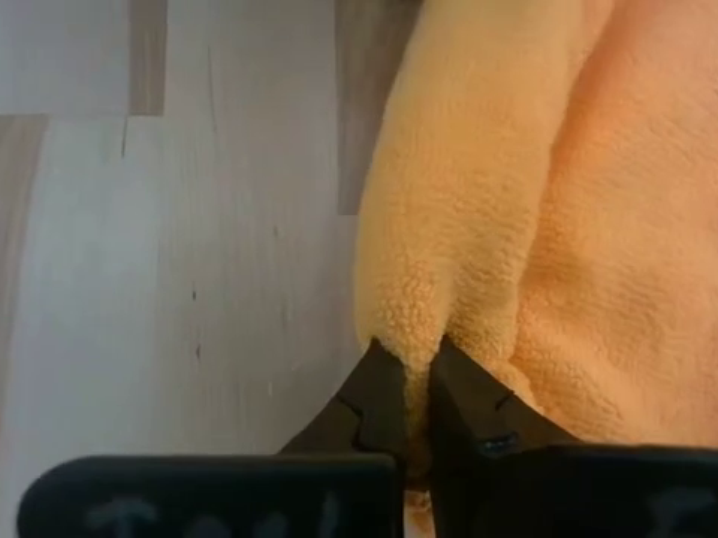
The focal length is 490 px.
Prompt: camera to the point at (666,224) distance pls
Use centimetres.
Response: 12.6 centimeters

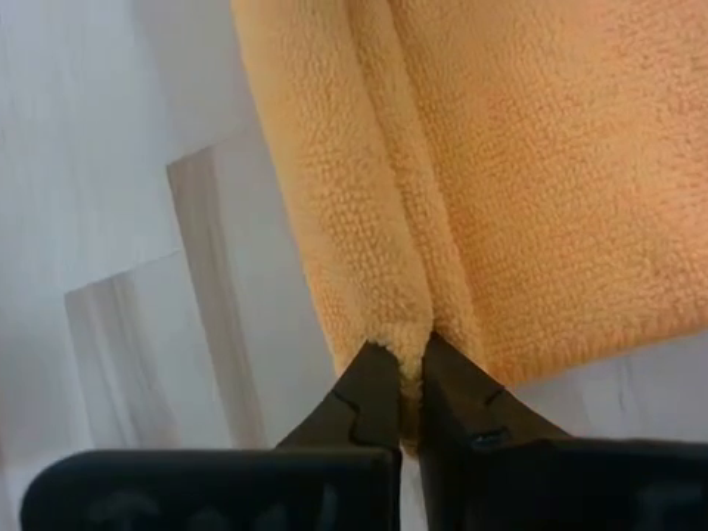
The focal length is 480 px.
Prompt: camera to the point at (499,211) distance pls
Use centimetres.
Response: 11.3 centimeters

